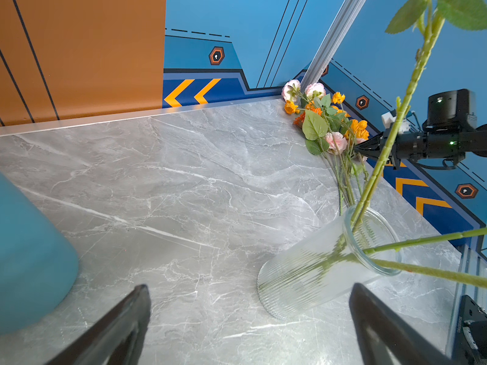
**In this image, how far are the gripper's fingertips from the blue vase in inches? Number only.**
7.9

